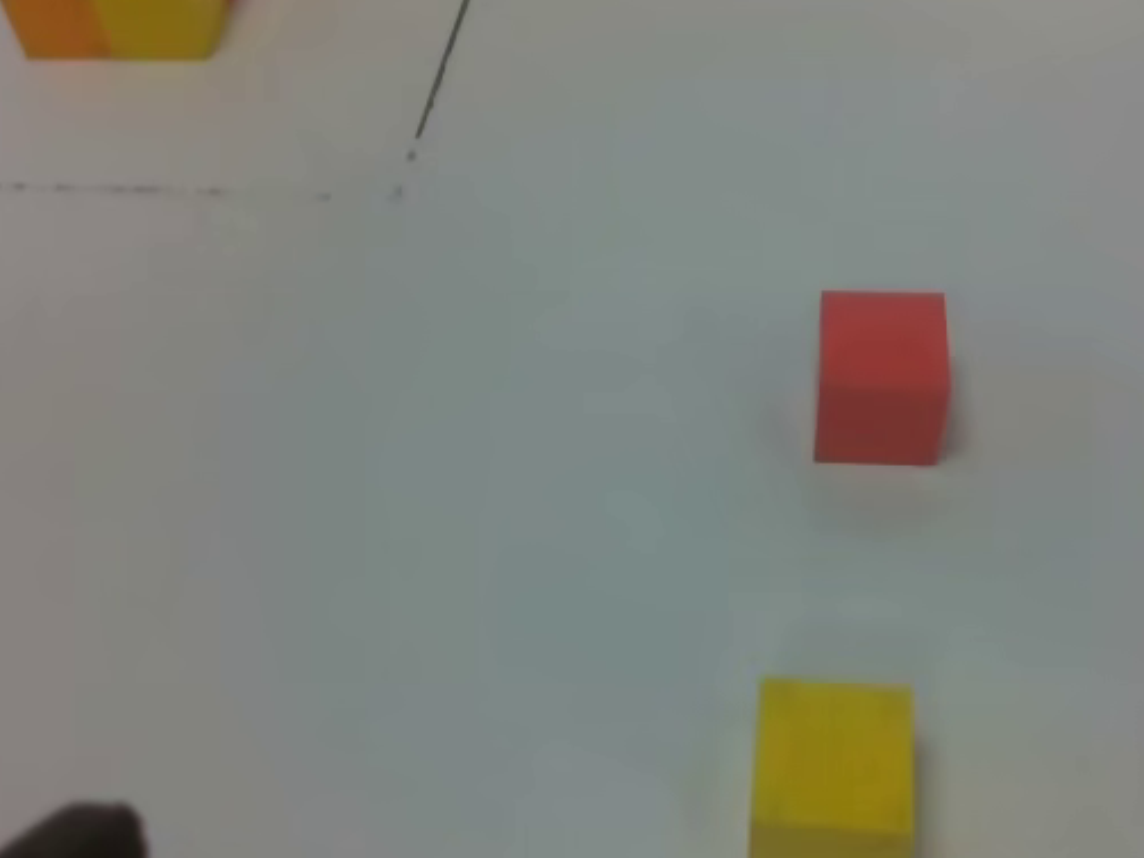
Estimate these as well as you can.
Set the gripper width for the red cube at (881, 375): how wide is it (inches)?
1.6
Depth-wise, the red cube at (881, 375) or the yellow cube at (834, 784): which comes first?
yellow cube
